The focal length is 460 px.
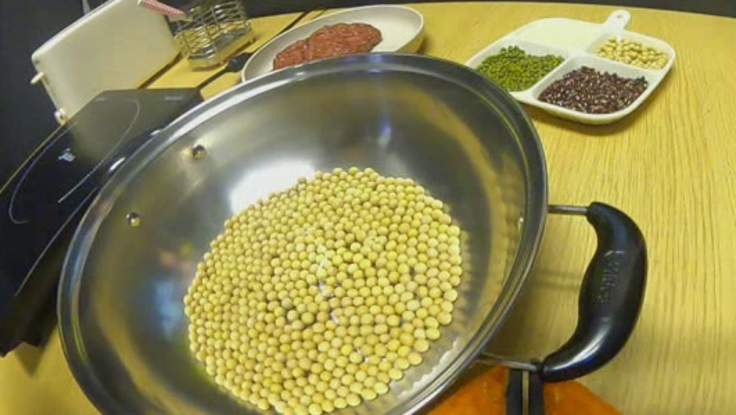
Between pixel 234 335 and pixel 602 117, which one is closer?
pixel 234 335

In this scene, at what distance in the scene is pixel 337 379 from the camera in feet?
0.64

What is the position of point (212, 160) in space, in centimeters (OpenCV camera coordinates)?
(-11.4, -3.5, 30.7)

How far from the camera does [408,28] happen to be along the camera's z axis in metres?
0.48

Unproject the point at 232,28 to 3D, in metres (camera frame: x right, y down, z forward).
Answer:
(-0.221, -0.282, 0.593)

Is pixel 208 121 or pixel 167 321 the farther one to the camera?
pixel 208 121

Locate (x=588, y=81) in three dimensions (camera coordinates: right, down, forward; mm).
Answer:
(172, -117, 312)

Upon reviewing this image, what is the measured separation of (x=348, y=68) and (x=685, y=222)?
0.794 feet

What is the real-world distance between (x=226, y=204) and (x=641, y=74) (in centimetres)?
34.0

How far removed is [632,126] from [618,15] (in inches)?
7.40

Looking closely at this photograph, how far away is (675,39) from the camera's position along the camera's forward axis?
0.35 metres

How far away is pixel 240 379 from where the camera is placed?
21.1 centimetres

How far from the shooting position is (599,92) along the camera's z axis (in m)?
0.30

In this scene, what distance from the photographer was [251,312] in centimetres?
23.8

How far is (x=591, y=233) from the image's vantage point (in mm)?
223

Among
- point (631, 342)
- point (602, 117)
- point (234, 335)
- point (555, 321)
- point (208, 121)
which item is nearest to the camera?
point (631, 342)

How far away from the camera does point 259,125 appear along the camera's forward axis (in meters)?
0.31

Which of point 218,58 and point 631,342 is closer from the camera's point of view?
point 631,342

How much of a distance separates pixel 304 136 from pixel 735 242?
0.28 meters

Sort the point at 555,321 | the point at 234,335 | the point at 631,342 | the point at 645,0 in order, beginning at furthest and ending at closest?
the point at 645,0
the point at 234,335
the point at 555,321
the point at 631,342

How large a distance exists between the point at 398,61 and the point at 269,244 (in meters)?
0.15

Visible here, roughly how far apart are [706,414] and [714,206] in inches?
5.67

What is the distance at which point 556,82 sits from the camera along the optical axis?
12.58 inches
